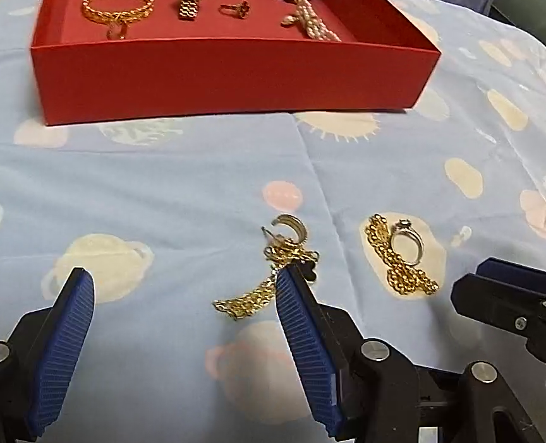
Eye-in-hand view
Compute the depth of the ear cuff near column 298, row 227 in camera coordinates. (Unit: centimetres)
18.1
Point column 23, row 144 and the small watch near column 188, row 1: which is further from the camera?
small watch near column 188, row 1
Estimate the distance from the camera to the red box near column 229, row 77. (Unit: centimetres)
18.8
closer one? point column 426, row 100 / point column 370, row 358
point column 370, row 358
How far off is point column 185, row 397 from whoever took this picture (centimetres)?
12.6
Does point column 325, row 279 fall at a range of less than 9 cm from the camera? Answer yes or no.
No.
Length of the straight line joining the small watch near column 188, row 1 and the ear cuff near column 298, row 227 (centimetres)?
19.7
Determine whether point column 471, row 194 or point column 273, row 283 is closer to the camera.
point column 273, row 283
